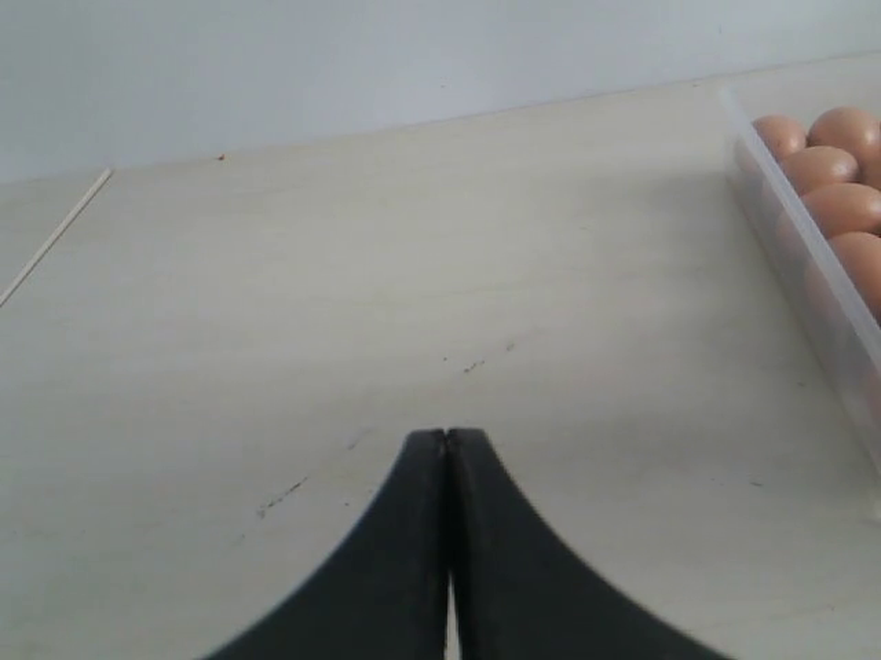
Compute the distance from the fingertips to the brown egg near (812, 168).
=> 36.1 cm
